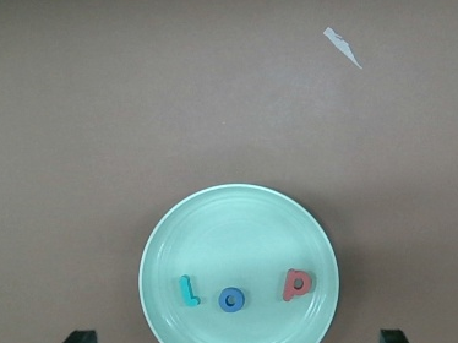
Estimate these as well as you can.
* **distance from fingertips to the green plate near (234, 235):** 32.4 cm
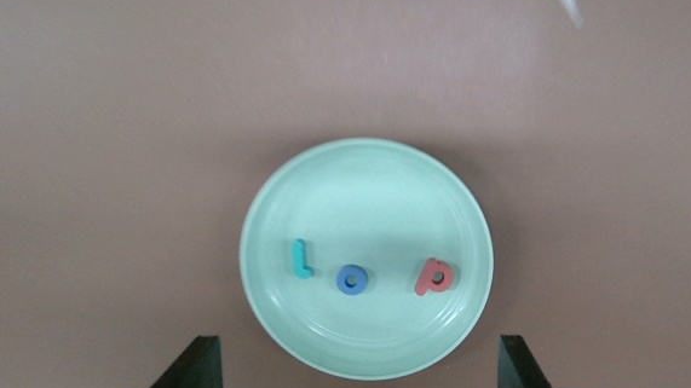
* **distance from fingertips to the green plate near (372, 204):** 21.9 cm
